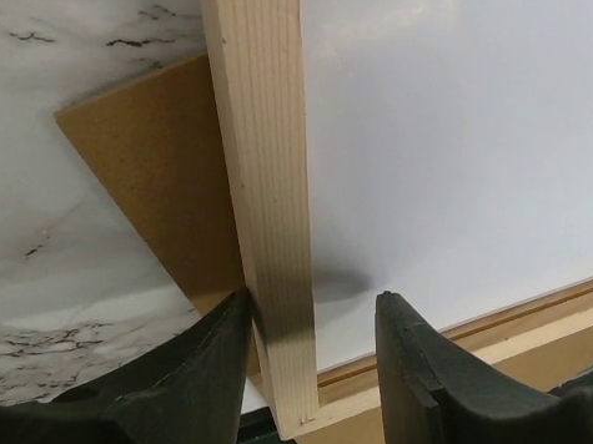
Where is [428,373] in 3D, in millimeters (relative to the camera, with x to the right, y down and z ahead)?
(23, 26, 81)

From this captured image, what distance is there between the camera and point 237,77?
99 mm

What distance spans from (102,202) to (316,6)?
0.072 m

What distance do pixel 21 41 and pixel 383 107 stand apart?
0.275ft

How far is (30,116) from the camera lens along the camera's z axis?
0.371ft

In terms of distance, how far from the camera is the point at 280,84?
4.02 inches

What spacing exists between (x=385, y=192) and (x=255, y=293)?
0.050 meters

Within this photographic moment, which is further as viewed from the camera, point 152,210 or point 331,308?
point 331,308

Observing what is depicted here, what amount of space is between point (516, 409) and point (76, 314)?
13.1 cm

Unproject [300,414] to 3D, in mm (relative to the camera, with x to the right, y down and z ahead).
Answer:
(1, 71, 178)

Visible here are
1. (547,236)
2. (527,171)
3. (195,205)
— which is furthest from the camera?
(547,236)

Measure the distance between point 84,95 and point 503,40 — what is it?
0.354 ft

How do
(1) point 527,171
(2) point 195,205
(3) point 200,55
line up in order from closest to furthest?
(3) point 200,55 → (2) point 195,205 → (1) point 527,171

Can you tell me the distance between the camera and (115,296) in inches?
5.96

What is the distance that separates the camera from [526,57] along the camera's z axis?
0.450ft

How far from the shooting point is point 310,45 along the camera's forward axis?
117 millimetres

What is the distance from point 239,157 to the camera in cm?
10.8

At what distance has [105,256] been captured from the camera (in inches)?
5.58

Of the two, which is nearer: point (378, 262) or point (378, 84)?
point (378, 84)

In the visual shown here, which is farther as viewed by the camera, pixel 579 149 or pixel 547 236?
pixel 547 236

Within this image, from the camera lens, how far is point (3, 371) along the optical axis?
155 mm

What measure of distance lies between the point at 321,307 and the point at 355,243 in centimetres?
2.8

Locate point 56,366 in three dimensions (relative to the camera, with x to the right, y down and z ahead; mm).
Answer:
(-76, 46, 161)
